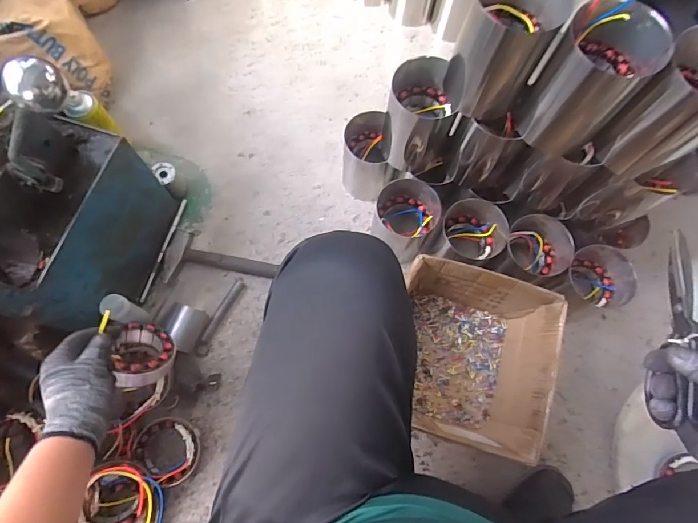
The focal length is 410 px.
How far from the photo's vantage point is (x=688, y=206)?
0.95 metres

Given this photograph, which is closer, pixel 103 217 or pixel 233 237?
pixel 103 217

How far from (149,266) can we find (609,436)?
98.7cm

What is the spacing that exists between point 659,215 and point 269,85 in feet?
3.33

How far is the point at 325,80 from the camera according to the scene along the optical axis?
3.478ft

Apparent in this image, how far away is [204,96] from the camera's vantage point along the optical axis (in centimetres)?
103.1

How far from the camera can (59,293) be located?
0.64 metres

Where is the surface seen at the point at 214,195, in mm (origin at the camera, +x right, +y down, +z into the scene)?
(-308, -150, 943)

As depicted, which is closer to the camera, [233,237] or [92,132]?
[92,132]

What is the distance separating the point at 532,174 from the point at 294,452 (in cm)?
63.7

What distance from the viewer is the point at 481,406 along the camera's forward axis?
79.9 centimetres

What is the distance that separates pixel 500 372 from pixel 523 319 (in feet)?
0.37

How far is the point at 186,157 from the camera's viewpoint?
0.96 meters

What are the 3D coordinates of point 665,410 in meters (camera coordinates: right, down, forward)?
(0.301, 0.143, 0.389)

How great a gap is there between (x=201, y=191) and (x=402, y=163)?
1.516 feet

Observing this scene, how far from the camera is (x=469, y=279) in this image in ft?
2.56

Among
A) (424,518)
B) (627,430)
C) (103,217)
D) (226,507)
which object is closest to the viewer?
(424,518)

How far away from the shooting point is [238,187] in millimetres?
953

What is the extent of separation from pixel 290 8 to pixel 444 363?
100.2 cm

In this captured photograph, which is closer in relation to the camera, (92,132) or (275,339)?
(275,339)

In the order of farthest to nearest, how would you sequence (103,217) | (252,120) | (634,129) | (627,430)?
(252,120), (627,430), (103,217), (634,129)

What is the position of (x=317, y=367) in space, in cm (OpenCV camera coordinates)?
(-3.0, 9.9, 37.6)

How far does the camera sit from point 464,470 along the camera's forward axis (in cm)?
77.5
